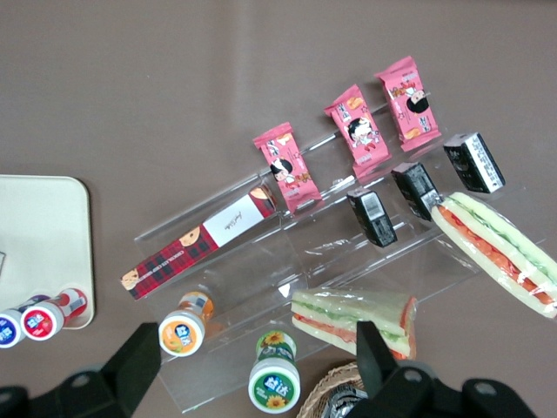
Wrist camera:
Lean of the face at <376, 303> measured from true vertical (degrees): 2 deg
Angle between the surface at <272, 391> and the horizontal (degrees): 3 deg
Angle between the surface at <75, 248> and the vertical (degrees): 89 deg
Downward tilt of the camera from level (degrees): 83 deg
